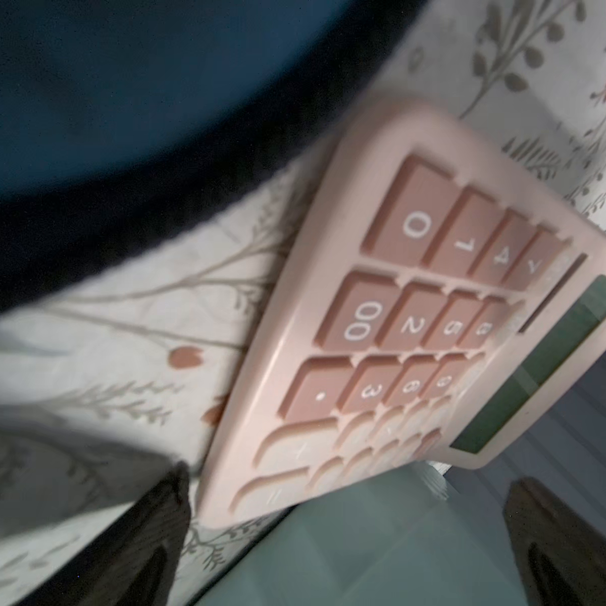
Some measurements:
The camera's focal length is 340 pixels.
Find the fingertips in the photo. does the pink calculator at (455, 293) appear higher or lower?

In the photo, the pink calculator at (455, 293) appears higher than the fingertips.

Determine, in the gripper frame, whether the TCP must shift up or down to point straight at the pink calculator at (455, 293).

Shift up.

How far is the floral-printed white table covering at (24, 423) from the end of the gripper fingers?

3 inches in a straight line.

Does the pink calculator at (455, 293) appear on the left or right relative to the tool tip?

Right!

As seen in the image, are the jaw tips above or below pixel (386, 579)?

The jaw tips appear above pixel (386, 579) in the image.

